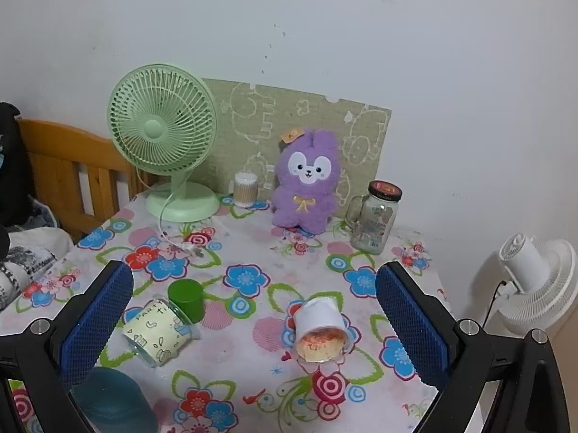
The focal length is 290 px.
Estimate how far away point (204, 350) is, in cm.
33.0
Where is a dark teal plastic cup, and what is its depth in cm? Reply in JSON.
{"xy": [118, 407], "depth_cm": 15.8}
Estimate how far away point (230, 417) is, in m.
0.246
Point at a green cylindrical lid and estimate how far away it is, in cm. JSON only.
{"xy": [187, 299], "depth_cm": 35.7}
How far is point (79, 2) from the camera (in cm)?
62.4
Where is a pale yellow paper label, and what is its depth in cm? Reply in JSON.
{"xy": [156, 332], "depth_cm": 28.5}
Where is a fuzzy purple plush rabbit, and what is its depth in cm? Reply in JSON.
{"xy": [306, 183], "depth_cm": 59.6}
